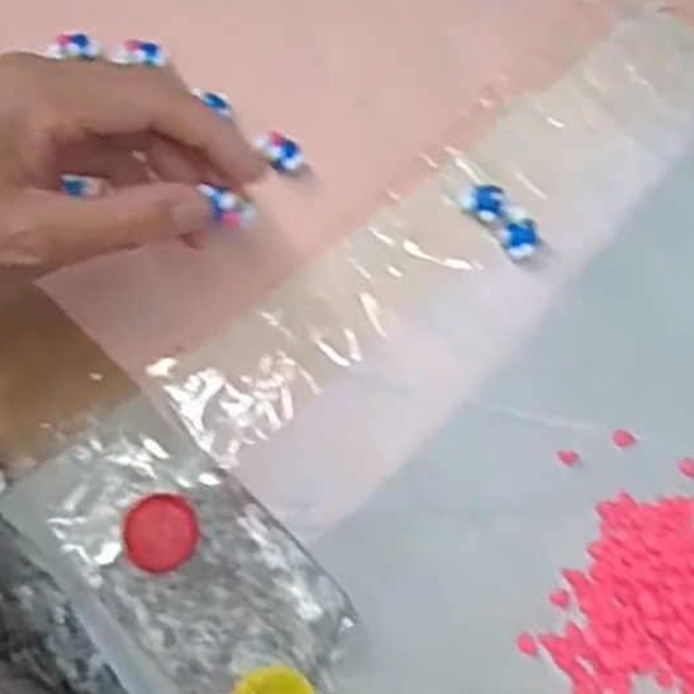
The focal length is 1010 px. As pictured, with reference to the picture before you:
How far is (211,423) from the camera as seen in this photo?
15.41 inches

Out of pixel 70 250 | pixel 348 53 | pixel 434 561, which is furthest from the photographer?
pixel 348 53

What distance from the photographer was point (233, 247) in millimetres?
409

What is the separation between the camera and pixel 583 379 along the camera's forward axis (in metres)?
0.396

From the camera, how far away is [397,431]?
390mm

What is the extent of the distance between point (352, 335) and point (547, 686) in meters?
0.149

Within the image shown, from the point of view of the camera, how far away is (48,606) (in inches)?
14.93

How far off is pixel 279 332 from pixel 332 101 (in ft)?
0.349

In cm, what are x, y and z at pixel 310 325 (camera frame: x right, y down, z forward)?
(-1.4, -0.9, 40.2)

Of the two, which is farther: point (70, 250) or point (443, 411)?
point (443, 411)

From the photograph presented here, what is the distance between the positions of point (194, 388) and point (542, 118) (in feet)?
0.614

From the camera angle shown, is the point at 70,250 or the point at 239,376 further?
the point at 239,376

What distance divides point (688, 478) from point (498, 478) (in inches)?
2.94

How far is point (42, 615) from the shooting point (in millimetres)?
379

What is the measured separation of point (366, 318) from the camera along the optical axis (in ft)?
1.320

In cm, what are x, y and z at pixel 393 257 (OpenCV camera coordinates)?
(1.9, -3.7, 41.1)

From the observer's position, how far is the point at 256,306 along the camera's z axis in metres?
0.403

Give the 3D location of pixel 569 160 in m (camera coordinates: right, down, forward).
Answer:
(0.095, -0.079, 0.422)

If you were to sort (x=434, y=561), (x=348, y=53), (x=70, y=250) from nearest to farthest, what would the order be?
(x=70, y=250)
(x=434, y=561)
(x=348, y=53)

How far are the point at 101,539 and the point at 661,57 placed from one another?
31.2cm

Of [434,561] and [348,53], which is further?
[348,53]

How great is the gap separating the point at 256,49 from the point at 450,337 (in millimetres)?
154

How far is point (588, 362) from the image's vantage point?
1.303ft
